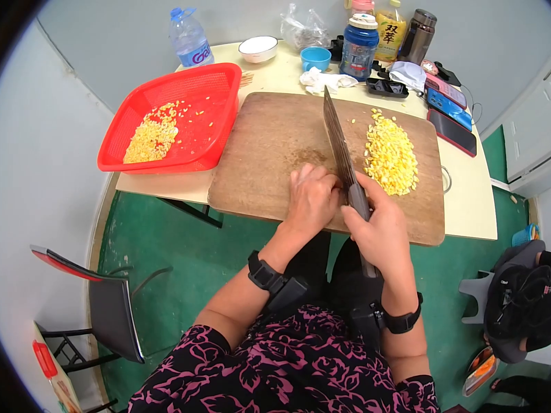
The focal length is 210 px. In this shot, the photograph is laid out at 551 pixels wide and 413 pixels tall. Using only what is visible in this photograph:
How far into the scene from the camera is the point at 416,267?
985mm

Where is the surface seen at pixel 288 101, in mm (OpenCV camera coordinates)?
(25, -227, 420)

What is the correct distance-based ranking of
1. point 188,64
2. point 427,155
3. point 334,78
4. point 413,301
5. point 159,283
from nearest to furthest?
point 413,301 → point 427,155 → point 334,78 → point 188,64 → point 159,283

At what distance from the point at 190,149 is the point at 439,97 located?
66.7 centimetres

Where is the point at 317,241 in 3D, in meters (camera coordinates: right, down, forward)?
(0.112, 0.095, 0.558)

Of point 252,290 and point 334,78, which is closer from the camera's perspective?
point 252,290

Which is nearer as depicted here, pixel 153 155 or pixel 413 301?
pixel 413 301

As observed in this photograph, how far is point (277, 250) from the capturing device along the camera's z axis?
11.76 inches

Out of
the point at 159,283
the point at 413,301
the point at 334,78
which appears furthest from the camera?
the point at 159,283

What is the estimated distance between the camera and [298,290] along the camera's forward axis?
298 mm

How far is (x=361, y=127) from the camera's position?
1.256 ft

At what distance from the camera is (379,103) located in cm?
43.4

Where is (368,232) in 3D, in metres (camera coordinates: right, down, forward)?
(0.099, 0.029, 0.212)

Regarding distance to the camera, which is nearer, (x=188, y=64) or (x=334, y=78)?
(x=334, y=78)

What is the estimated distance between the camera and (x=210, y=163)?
1.279 feet

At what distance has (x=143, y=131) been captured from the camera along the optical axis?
0.47 m

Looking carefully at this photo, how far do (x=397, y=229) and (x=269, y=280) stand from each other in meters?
0.19

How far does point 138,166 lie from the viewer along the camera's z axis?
1.443 feet

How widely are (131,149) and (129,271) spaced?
1.12 m

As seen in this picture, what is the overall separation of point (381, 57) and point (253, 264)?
0.68 m

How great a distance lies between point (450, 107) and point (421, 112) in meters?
0.11

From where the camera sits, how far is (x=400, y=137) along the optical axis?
1.151 feet

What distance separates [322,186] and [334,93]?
308 millimetres
